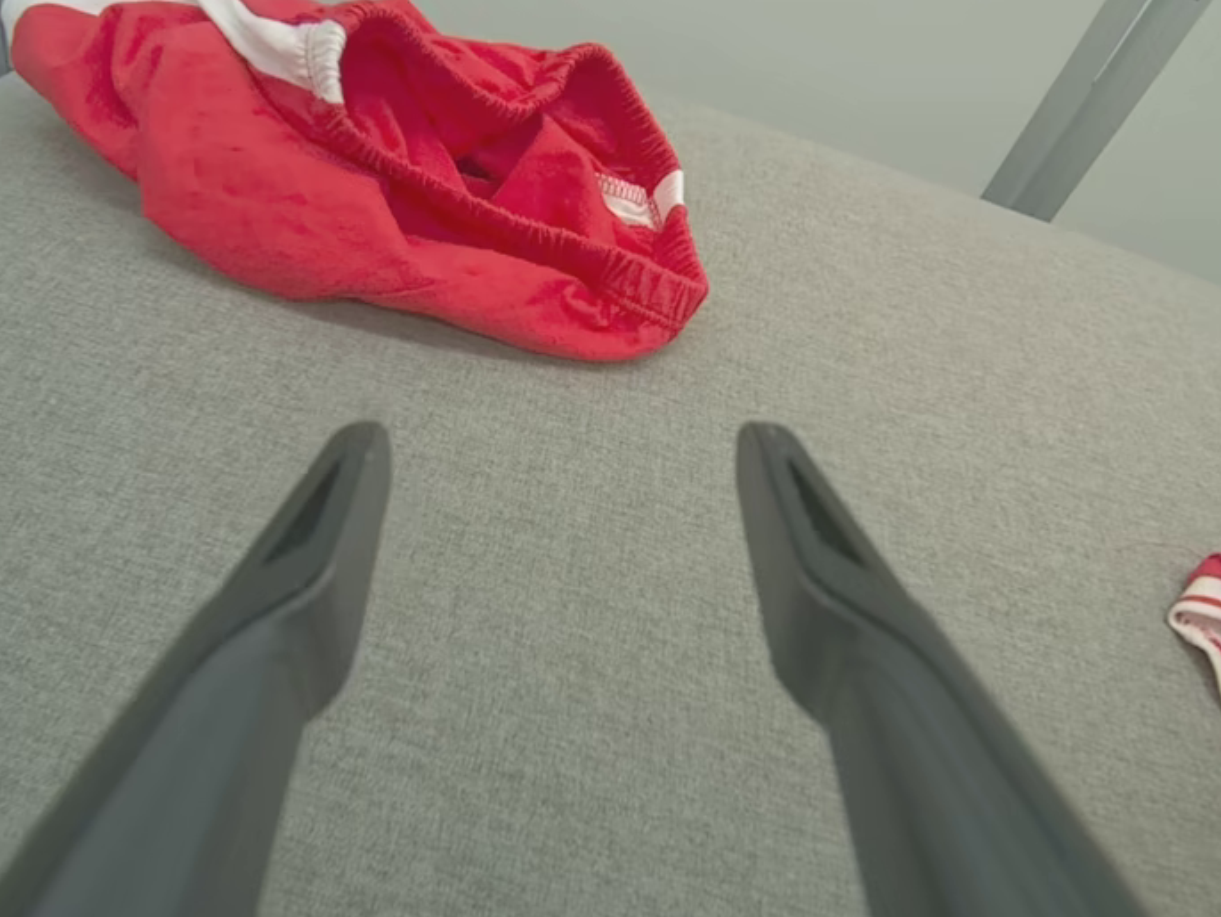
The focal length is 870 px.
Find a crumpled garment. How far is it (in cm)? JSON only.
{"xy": [396, 182], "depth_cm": 27.7}
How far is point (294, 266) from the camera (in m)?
0.262
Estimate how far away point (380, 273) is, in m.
0.258
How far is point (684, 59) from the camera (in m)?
0.768
